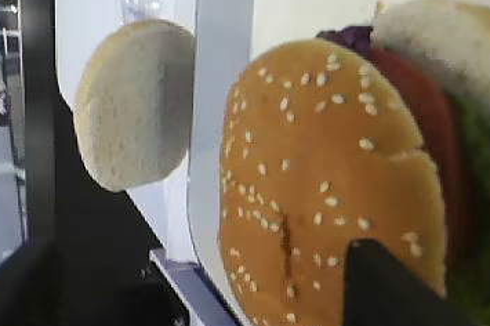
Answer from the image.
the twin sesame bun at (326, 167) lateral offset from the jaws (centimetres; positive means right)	2.7
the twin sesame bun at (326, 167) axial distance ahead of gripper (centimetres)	3.1
